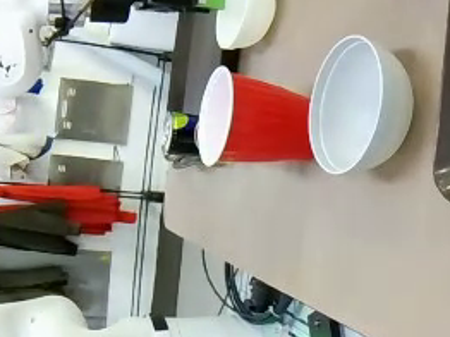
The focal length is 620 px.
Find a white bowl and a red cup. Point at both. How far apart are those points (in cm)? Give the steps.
White bowl: at (358, 100), depth ≈ 54.0 cm
Red cup: at (255, 119), depth ≈ 56.8 cm
Gap across the image ≈ 9.4 cm
Depth gap = 56.8 - 54.0 = 2.8 cm
Distance = √(gap across the image² + depth gap²) = √(9.4² + 2.8²) = 9.8 cm
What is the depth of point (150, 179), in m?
4.344
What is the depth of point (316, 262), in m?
0.615
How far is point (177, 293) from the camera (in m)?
4.067
